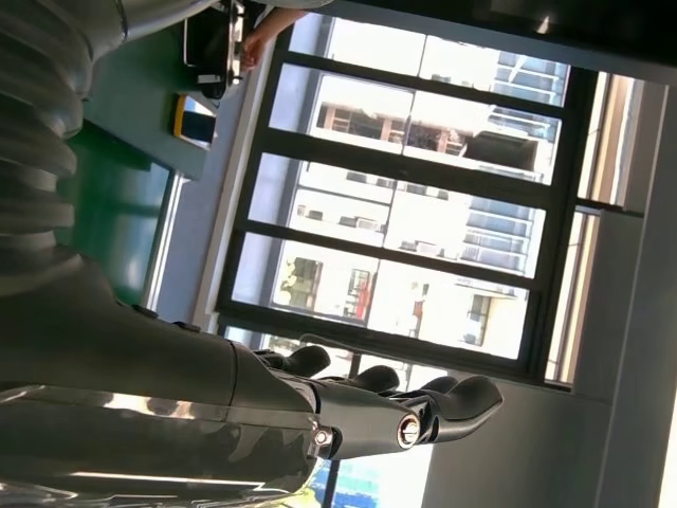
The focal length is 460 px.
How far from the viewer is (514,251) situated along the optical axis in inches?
115.63

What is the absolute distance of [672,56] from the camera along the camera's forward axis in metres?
0.476

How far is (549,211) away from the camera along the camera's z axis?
291.9 centimetres

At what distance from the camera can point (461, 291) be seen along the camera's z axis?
2963 millimetres

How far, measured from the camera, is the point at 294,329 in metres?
2.937

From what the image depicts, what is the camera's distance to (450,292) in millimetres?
2970

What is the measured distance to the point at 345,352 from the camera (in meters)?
2.977

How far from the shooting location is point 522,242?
2.935 meters
